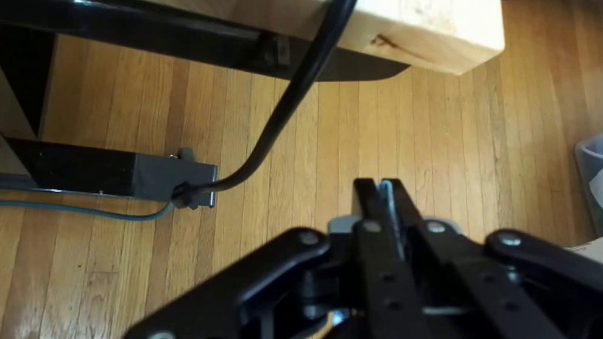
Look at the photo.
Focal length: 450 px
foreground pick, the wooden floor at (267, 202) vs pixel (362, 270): pixel (362, 270)
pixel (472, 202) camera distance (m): 1.102
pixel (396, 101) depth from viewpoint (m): 1.080
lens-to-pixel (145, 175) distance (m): 0.758
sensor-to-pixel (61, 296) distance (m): 0.718
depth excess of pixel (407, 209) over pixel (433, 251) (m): 0.026
